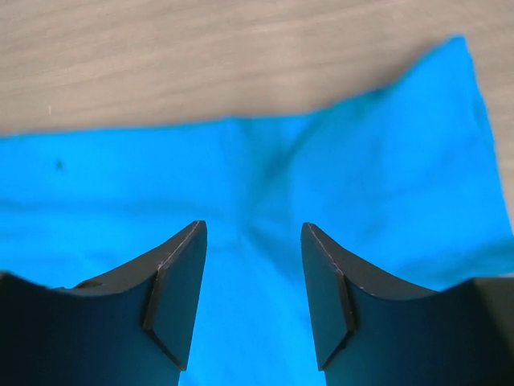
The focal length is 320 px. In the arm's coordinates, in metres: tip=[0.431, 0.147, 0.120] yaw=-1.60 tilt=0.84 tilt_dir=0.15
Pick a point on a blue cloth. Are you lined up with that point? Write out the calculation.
Blue cloth: at (391, 169)
Where the gripper would land if lowered vertically: (279, 209)
Offset right in the image ≈ 0.083 m
Offset up in the image ≈ 0.031 m
Image right, in the arm's axes = (cos(yaw), sin(yaw)) = (cos(-1.60), sin(-1.60)) = (-0.029, -1.000)
Image up, in the arm's axes = (-sin(yaw), cos(yaw)) = (1.000, -0.029)
Move = offset right × image right + offset up × image up = 0.083 × (-0.029, -1.000) + 0.031 × (1.000, -0.029) = (0.029, -0.084) m
Goal = tip + move = (0.431, 0.147) + (0.029, -0.084) = (0.460, 0.063) m
Distance to move = √(0.029² + (-0.084)²) = 0.089 m
Lined up (within 0.02 m)? 0.089 ≥ 0.02, so no
